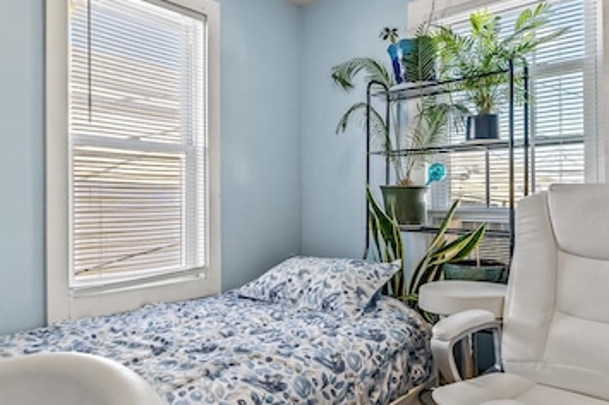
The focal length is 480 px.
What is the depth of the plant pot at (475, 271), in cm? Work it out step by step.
Opposite edges: (444, 268), (506, 272)
Physical size ≈ 30.4 cm
Size in pixels = √((506 − 444)² + (272 − 268)²) = 62 px
Distance from the camera = focal length × physical size ÷ size in pixels = 480 × 30.4 ÷ 62 = 235.4 cm
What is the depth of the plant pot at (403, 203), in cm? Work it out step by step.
Opposite edges: (380, 190), (427, 190)
Physical size ≈ 24.5 cm
Size in pixels = 427 − 380 = 47 px
Distance from the camera = focal length × physical size ÷ size in pixels = 480 × 24.5 ÷ 47 = 250.2 cm
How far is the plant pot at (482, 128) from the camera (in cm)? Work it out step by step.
Opposite edges: (465, 126), (499, 126)
Physical size ≈ 16.6 cm
Size in pixels = 499 − 465 = 34 px
Distance from the camera = focal length × physical size ÷ size in pixels = 480 × 16.6 ÷ 34 = 234.4 cm
